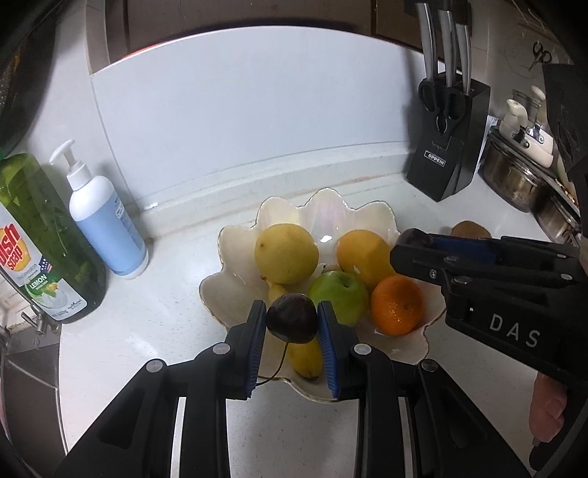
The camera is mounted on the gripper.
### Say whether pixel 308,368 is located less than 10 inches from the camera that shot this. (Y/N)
Y.

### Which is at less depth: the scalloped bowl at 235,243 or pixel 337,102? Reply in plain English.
Should be the scalloped bowl at 235,243.

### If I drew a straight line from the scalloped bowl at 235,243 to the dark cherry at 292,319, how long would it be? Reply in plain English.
Best guess: 4.4 inches.

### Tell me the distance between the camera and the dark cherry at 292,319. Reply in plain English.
Its depth is about 4.3 inches.

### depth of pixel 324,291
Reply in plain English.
6.5 inches.

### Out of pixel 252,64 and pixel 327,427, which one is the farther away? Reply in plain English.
Pixel 252,64, it's more distant.

